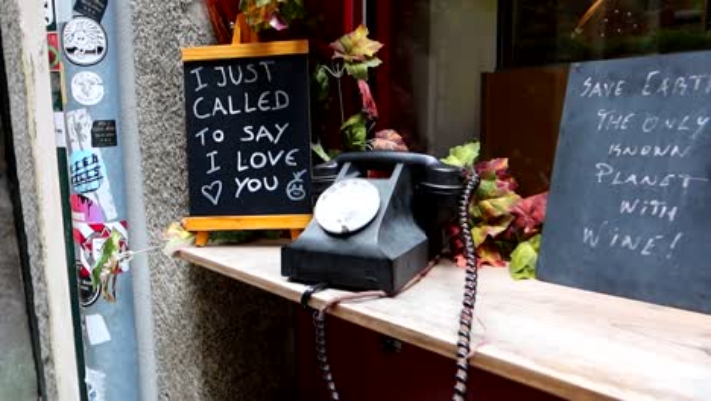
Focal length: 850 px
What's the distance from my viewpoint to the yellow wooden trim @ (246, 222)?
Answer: 1.055m.
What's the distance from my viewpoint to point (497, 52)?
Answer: 1.199m.
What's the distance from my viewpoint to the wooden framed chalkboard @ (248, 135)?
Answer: 1.056m.
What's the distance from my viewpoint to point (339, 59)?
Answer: 1.082m.
